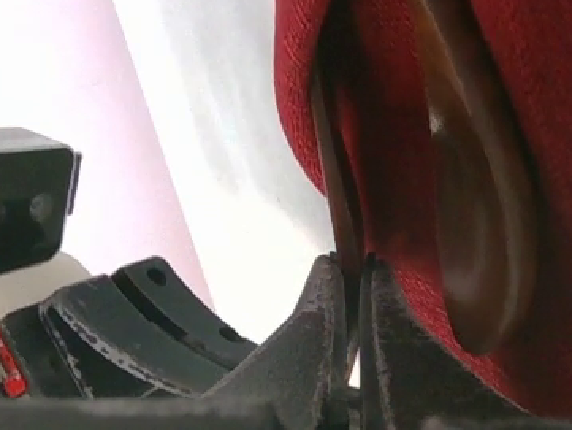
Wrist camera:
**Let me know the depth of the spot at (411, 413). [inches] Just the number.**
2.8

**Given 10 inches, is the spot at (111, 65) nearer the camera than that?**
no

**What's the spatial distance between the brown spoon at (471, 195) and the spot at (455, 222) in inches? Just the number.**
0.3

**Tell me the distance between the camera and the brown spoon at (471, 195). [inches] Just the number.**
4.2

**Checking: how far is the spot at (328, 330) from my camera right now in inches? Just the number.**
4.0

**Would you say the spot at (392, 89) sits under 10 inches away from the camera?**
yes

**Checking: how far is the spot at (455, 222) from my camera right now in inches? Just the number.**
4.4

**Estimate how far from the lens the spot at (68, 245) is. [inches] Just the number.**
27.7

